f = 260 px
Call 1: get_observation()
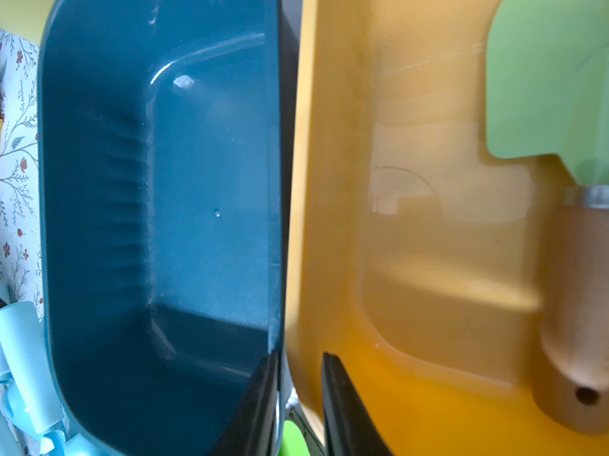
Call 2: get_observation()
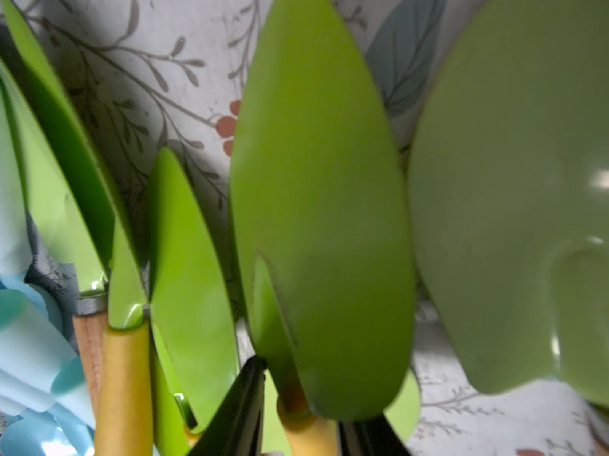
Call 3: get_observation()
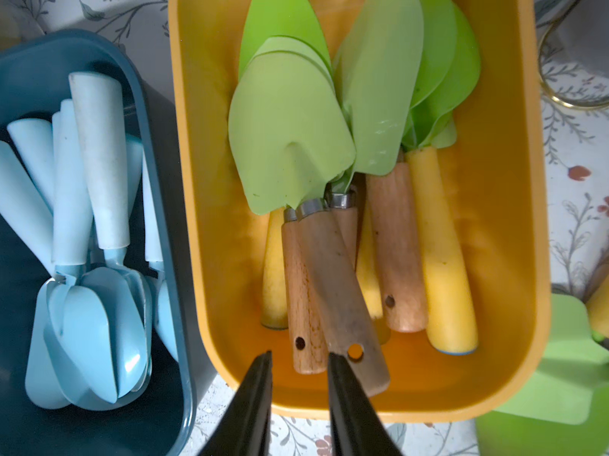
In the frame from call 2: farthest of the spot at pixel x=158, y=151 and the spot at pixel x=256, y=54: The spot at pixel x=158, y=151
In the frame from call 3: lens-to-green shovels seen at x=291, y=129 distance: 14 cm
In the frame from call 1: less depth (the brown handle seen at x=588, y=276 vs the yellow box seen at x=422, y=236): The brown handle
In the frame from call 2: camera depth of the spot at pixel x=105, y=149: 10 cm
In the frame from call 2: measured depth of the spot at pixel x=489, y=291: 7 cm
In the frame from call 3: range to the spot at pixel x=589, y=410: 16 cm
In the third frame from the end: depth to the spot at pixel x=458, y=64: 12 cm
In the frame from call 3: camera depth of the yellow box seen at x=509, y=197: 12 cm
